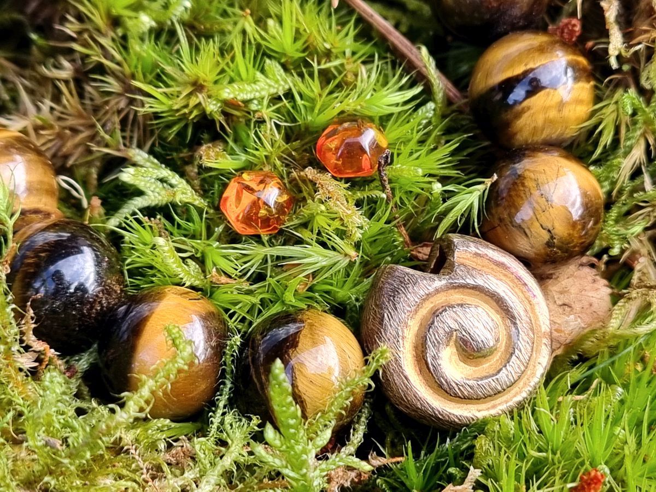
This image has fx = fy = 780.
depth of the dry leaf fragment @ (574, 299): 2 inches
